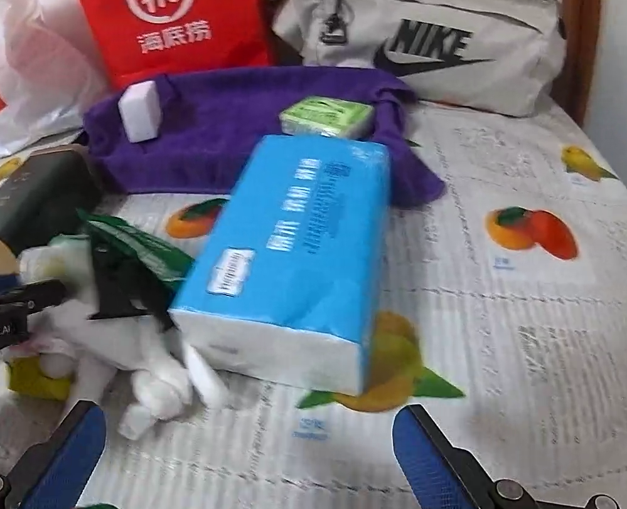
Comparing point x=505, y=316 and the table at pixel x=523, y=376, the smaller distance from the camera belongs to the table at pixel x=523, y=376.
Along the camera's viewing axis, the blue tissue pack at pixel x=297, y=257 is 17.8 centimeters out.
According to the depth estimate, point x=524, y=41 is 35.3 centimeters from the camera.
